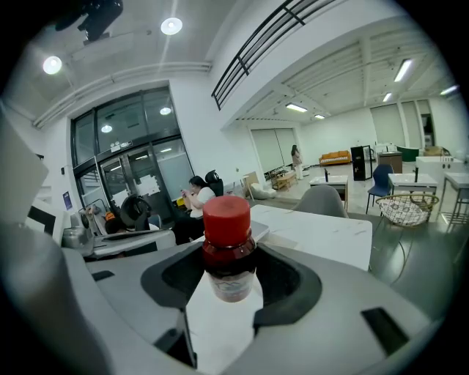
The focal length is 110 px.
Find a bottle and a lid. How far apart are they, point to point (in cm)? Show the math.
Bottle: at (229, 246), depth ≈ 6.2 cm
Lid: at (231, 224), depth ≈ 5.8 cm
Difference across the image ≈ 1.5 cm
Depth difference = 6.2 - 5.8 = 0.4 cm
Total distance = √(difference across the image² + depth difference²) = √(1.5² + 0.4²) = 1.6 cm
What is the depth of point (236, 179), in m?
2.924
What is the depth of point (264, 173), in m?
4.124
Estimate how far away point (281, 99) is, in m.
2.423
